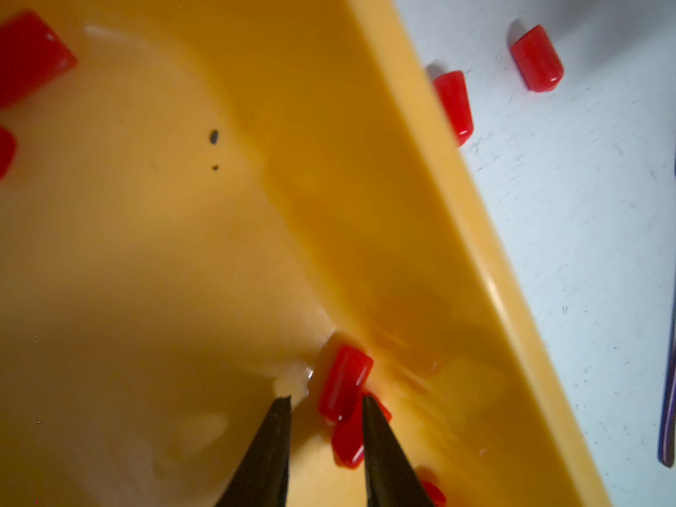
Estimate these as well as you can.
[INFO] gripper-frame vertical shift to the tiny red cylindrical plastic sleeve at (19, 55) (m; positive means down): -0.096
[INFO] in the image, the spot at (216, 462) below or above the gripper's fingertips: below
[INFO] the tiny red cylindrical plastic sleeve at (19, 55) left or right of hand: left
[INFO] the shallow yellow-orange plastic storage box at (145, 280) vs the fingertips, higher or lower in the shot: higher
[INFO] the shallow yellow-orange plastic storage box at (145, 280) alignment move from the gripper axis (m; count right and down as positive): [-0.052, -0.043]
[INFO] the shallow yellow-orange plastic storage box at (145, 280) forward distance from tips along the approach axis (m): 0.007
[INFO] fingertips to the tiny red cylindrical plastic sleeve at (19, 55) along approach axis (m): 0.016
